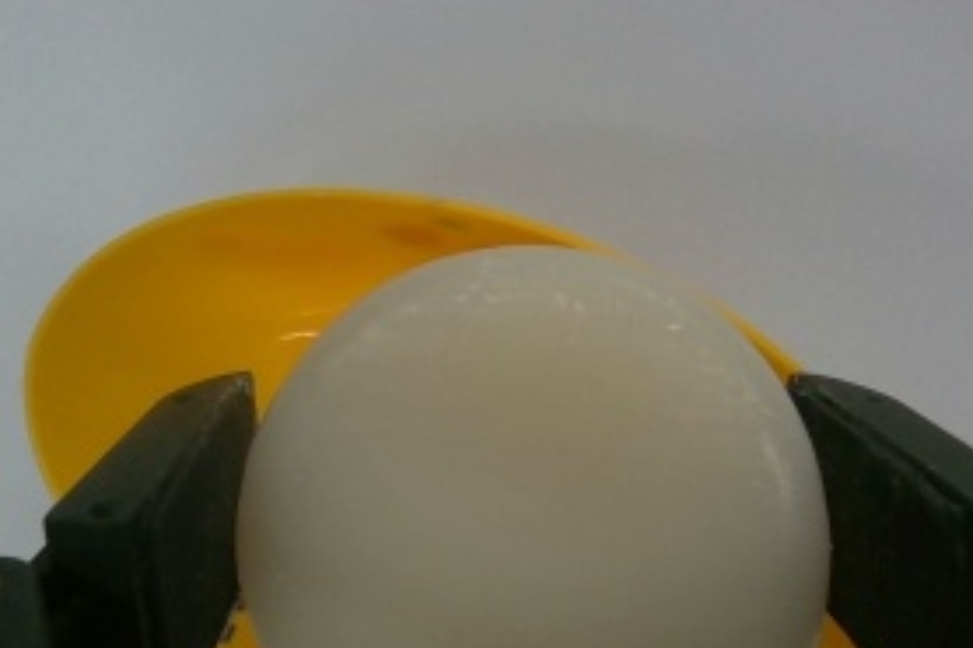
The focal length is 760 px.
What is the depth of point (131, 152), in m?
0.165
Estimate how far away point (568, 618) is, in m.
0.080
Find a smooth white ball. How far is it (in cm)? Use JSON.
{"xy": [533, 530], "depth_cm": 8.1}
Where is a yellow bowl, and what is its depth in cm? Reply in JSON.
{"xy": [208, 295], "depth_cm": 12.0}
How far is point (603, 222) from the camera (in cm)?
15.2
